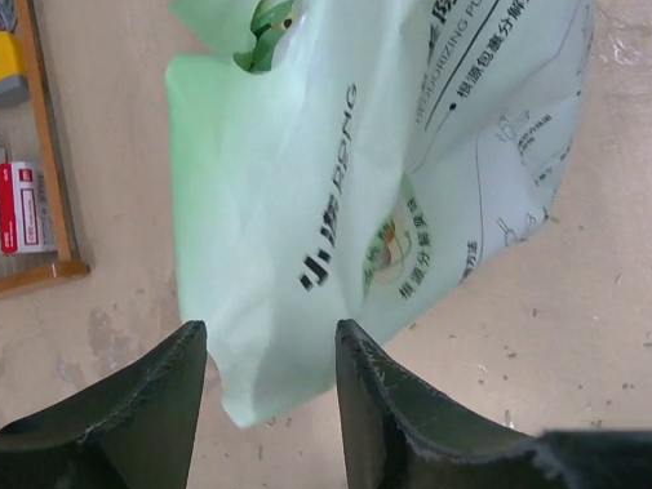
- pixel [145, 143] depth (inches): 14.8
- pixel [617, 164] depth (inches): 11.6
- pixel [186, 414] depth (inches): 4.8
